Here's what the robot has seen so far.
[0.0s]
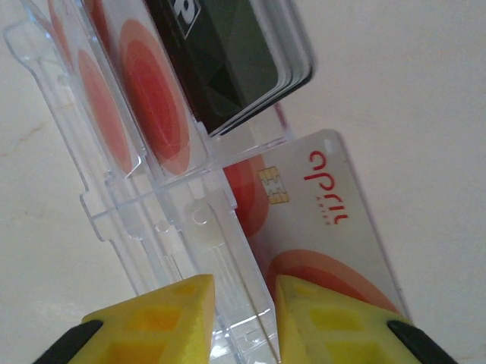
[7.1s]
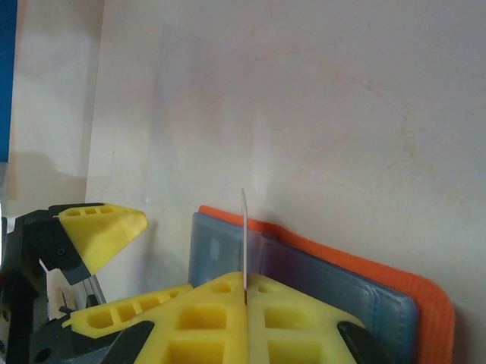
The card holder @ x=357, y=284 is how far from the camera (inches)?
about 3.6 inches
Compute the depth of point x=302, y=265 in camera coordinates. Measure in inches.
about 4.4 inches
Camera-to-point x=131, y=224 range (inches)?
about 9.5 inches
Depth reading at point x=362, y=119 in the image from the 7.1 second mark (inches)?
about 4.0 inches
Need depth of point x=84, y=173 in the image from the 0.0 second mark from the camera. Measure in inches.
about 6.9 inches
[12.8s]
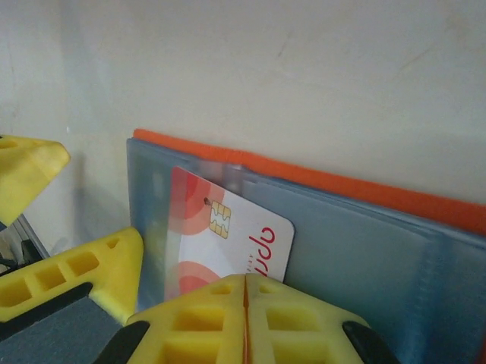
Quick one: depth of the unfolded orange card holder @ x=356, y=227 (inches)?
about 2.9 inches
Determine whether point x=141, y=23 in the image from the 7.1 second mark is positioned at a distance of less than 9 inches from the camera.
no
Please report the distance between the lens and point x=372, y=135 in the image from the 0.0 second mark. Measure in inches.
about 7.0 inches
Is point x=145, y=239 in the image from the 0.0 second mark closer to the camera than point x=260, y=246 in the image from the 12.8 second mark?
no
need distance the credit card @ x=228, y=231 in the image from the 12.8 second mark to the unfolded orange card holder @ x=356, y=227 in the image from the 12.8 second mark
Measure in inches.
about 1.8 inches
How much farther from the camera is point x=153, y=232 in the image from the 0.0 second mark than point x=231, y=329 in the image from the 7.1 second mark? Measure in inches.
4.6 inches
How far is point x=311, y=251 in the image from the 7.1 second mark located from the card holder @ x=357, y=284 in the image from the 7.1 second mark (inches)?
about 1.0 inches
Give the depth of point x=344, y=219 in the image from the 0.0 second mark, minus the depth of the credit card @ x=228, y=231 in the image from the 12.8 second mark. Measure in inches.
-1.2 inches
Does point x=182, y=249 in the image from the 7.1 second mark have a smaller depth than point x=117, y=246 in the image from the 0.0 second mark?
no
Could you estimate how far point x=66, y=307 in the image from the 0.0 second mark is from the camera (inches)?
about 7.2 inches
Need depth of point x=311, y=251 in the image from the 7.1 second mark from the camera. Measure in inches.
about 4.5 inches
